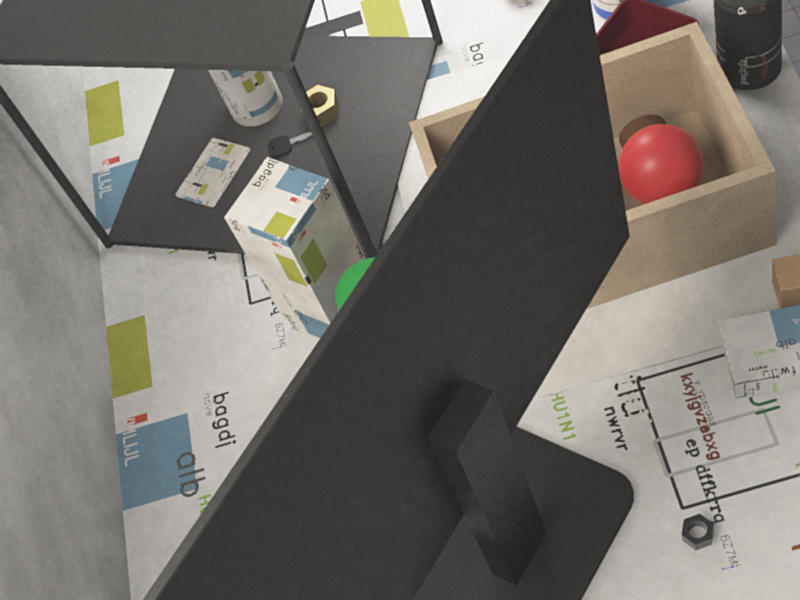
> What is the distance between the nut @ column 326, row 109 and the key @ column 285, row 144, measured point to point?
About 6 cm apart.
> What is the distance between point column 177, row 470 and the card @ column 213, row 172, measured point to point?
About 36 cm apart.
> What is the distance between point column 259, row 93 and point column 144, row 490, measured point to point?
About 47 cm apart.
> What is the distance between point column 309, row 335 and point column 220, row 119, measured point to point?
About 33 cm apart.
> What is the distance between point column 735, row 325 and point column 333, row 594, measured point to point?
About 51 cm apart.
